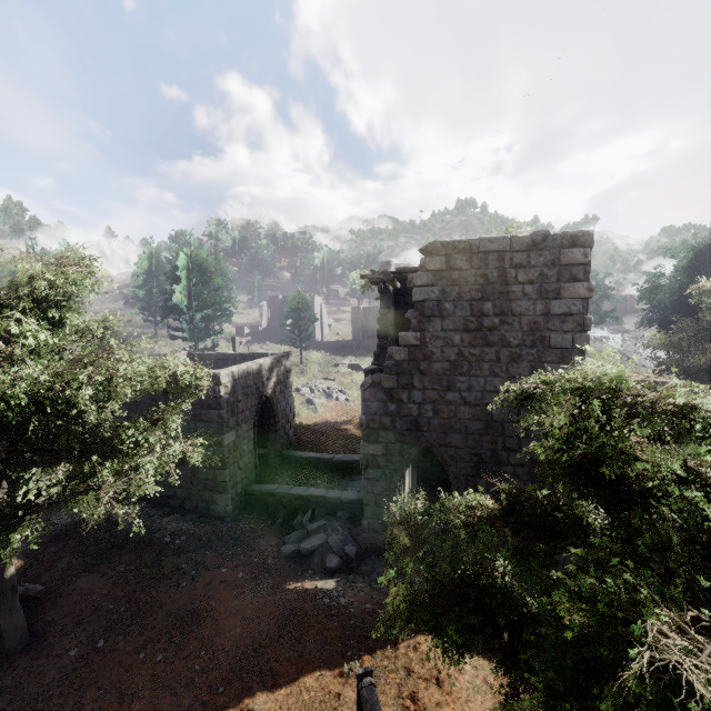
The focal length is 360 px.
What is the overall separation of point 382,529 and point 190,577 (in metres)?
5.54

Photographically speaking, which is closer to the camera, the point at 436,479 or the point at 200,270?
the point at 436,479

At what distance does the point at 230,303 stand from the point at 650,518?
40190 millimetres

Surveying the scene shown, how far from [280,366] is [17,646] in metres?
11.1

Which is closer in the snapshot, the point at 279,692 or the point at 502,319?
the point at 279,692

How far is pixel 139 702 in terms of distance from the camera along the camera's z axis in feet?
22.1

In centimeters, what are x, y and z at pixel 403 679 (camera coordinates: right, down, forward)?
(99, 663, 728)

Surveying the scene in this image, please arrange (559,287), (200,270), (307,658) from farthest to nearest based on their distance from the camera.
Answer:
(200,270) → (559,287) → (307,658)

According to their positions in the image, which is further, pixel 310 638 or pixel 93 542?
pixel 93 542

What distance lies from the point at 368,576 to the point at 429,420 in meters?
5.05

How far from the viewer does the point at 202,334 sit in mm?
27797

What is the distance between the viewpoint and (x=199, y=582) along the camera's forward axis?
948 cm

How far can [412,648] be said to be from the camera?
25.8 feet

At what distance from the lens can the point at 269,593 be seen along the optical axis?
932cm

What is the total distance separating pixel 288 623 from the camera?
8477 mm

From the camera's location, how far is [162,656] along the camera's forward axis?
7.55 m

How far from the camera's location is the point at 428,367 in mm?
10117

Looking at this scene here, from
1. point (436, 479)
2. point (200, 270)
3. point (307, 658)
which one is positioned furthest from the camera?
point (200, 270)

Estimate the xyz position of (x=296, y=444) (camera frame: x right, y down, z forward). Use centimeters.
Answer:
(-300, 451, 1792)

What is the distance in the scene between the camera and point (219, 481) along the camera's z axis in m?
12.2

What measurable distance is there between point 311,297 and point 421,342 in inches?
1458

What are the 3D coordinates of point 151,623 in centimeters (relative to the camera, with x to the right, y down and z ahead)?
(-473, 622, 824)

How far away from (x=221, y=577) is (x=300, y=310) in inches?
1089
